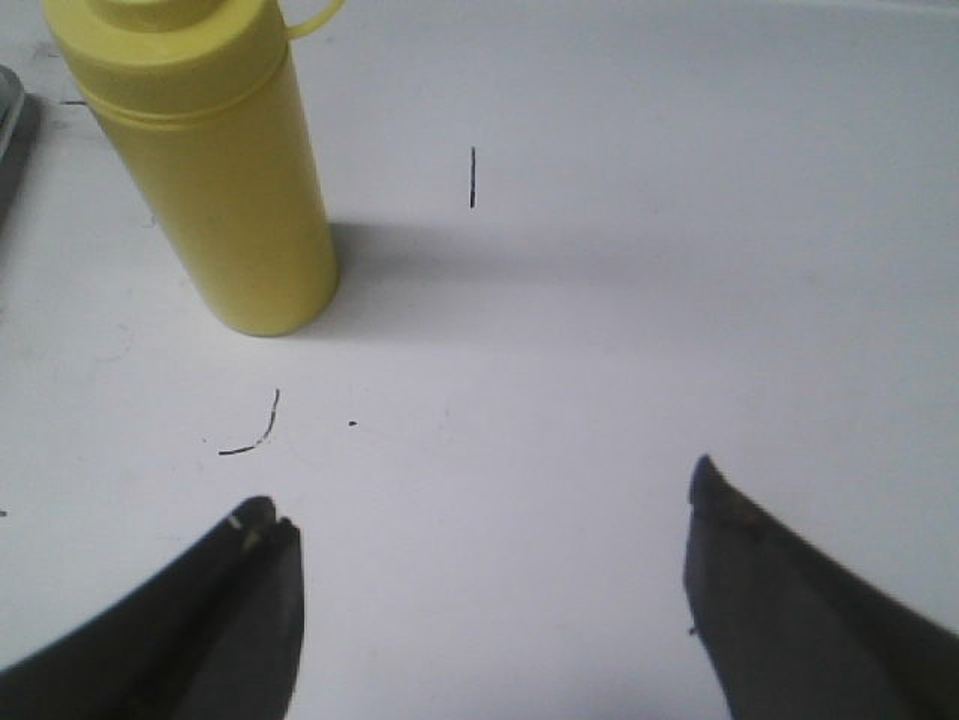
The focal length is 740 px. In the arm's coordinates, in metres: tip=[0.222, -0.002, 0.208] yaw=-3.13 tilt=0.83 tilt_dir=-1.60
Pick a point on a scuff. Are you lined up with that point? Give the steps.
Scuff: pixel (271, 422)
Where the gripper would land if lowered straight down: (471, 654)
Offset right in the picture ≈ -0.088 m
Offset up in the picture ≈ 0.096 m
Picture right, in the arm's axes = (cos(yaw), sin(yaw)) = (cos(-3.13), sin(-3.13)) = (-1.000, -0.012)
Picture up, in the arm's axes = (-sin(yaw), cos(yaw)) = (0.012, -1.000)
Move = offset right * picture right + offset up * picture up = -0.088 * (-1.000, -0.012) + 0.096 * (0.012, -1.000) = (0.089, -0.095) m
Target = tip + move = (0.222, -0.002) + (0.089, -0.095) = (0.311, -0.097) m
Length of the move = sqrt(0.089^2 + (-0.095)^2) = 0.130 m
Lined up (within 0.02 m)? 0.130 >= 0.02, so no
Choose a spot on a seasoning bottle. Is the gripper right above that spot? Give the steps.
Seasoning bottle: pixel (210, 173)
Where the gripper would land if lowered straight down: (471, 654)
Offset right in the picture ≈ -0.082 m
Offset up in the picture ≈ 0.129 m
Picture right, in the arm's axes = (cos(yaw), sin(yaw)) = (cos(-3.13), sin(-3.13)) = (-1.000, -0.012)
Picture up, in the arm's axes = (-sin(yaw), cos(yaw)) = (0.012, -1.000)
Move = offset right * picture right + offset up * picture up = -0.082 * (-1.000, -0.012) + 0.129 * (0.012, -1.000) = (0.084, -0.128) m
Target = tip + move = (0.222, -0.002) + (0.084, -0.128) = (0.306, -0.130) m
Length of the move = sqrt(0.084^2 + (-0.128)^2) = 0.153 m
Lined up (within 0.02 m)? 0.153 >= 0.02, so no
